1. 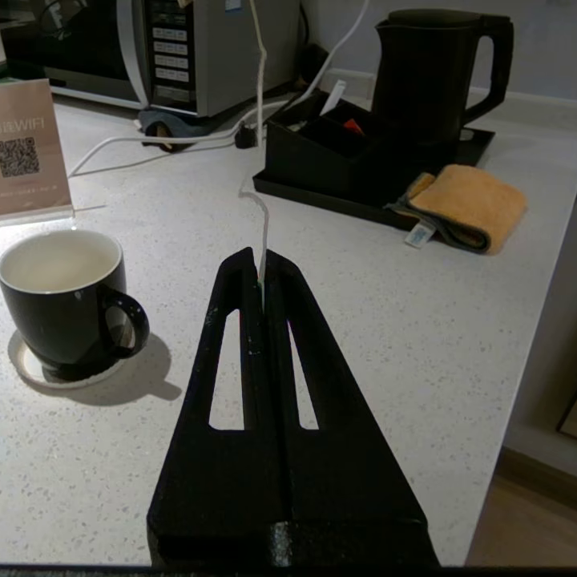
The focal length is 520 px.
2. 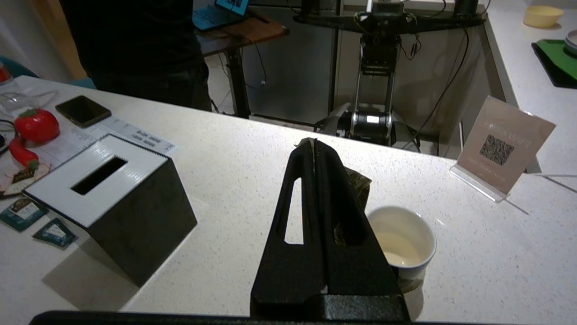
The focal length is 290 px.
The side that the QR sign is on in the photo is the right.
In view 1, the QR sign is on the left.
